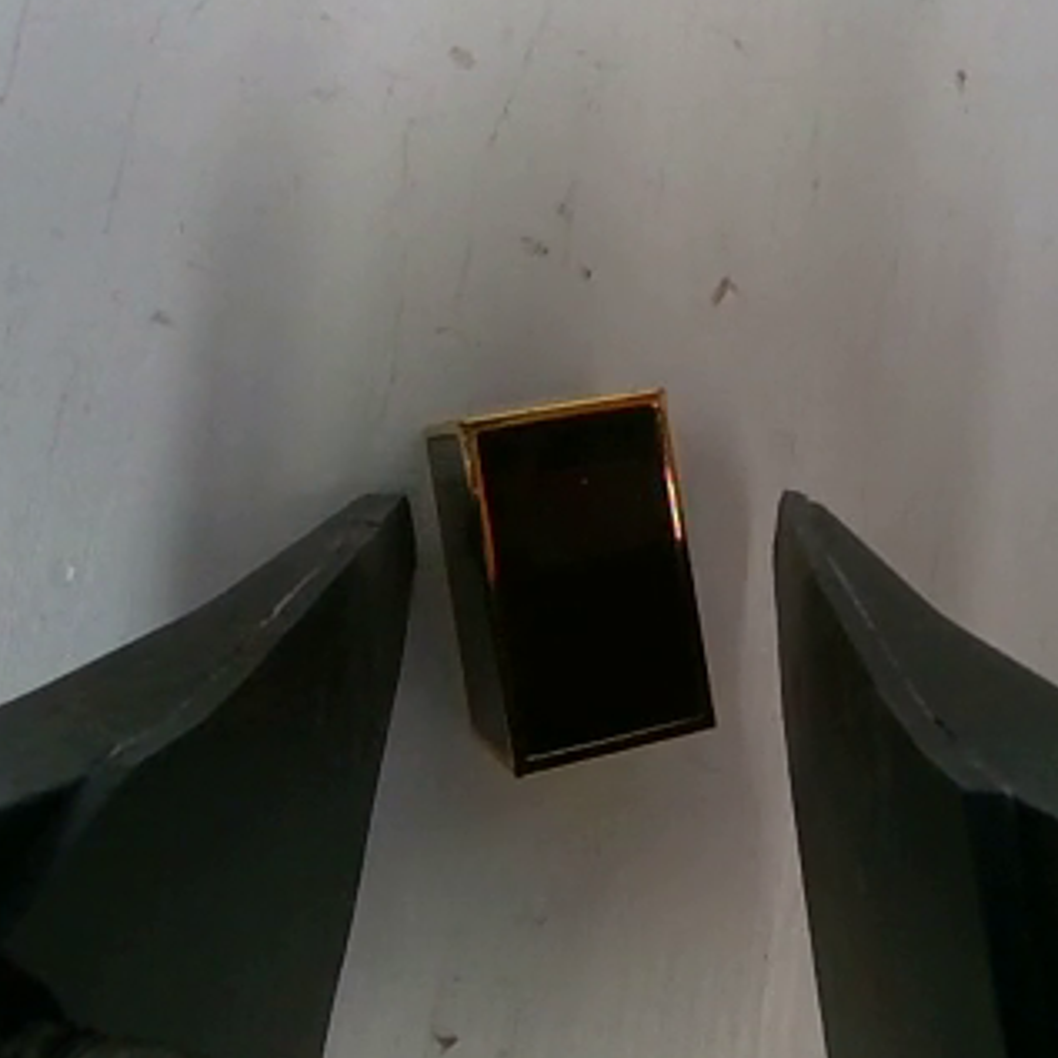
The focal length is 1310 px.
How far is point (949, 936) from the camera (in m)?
0.066
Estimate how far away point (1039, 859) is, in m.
0.053
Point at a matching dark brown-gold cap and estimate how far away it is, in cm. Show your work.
Position in the image: (579, 582)
Edge pixels: (540, 404), (603, 752)
Size in pixels = √((603 − 540)² + (752 − 404)²) = 354 px
Actual size ≈ 3.6 cm
Distance from the camera = focal length × actual size ÷ size in pixels = 1310 × 3.6 ÷ 354 = 13.3 cm
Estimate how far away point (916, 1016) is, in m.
0.074
